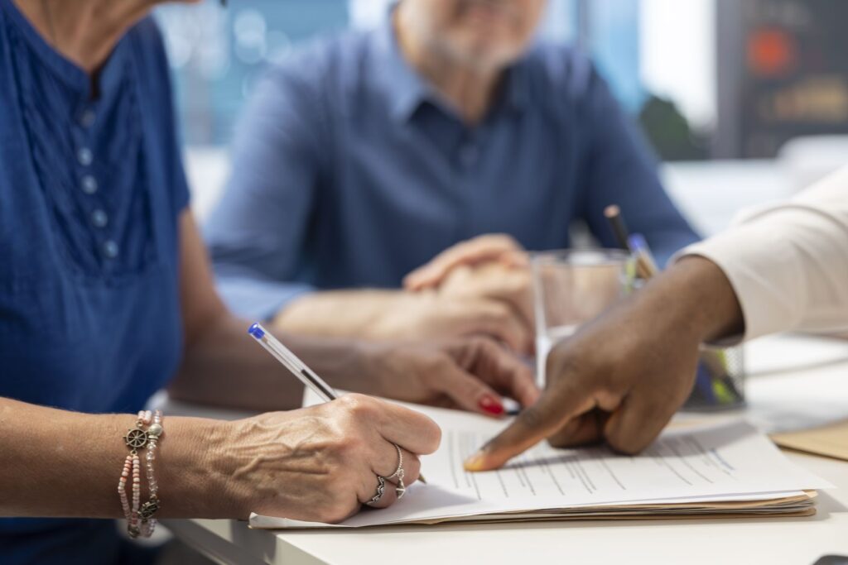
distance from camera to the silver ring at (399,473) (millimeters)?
Roughly 673 mm
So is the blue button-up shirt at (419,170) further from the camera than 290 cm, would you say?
No
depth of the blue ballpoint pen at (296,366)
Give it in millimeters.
Roughly 692 mm
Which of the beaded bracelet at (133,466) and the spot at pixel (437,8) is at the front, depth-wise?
The beaded bracelet at (133,466)
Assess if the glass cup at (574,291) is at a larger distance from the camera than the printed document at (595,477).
Yes
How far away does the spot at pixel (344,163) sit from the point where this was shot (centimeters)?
Roughly 133.6 cm
